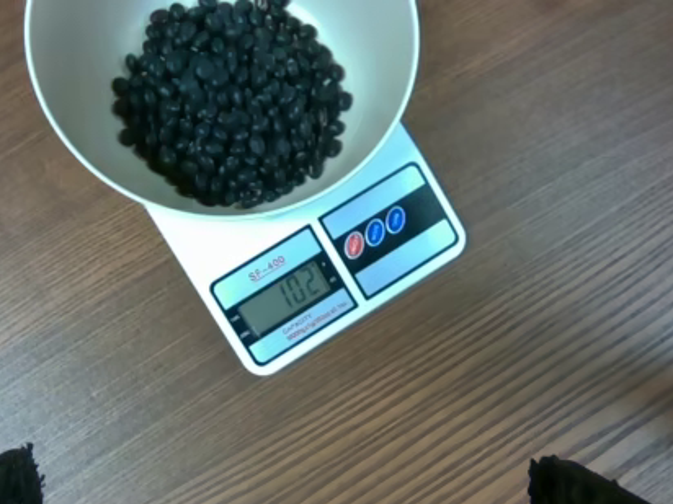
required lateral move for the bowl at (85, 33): left
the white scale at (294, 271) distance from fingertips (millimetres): 214
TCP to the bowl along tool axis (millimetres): 213
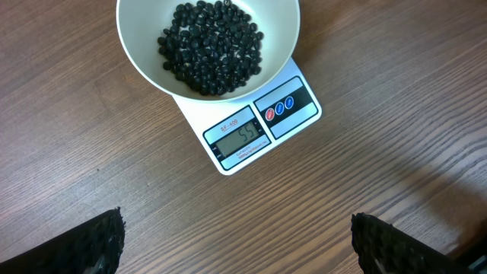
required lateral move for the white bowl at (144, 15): left
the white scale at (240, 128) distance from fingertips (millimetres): 213
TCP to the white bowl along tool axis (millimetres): 212
